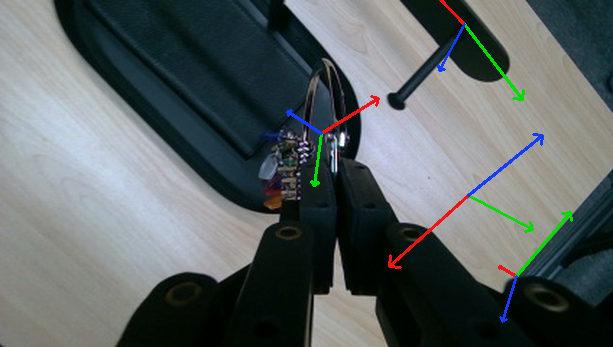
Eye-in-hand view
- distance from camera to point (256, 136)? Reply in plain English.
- Maybe 29.9 cm.
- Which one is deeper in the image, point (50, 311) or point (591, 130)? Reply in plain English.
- Point (591, 130).
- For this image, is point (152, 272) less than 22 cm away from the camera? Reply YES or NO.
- NO
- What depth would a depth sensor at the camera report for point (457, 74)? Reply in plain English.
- Estimated at 32.9 cm.
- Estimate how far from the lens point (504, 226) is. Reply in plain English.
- Roughly 34.8 cm.
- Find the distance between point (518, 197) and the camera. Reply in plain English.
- The camera is 34.8 cm from point (518, 197).
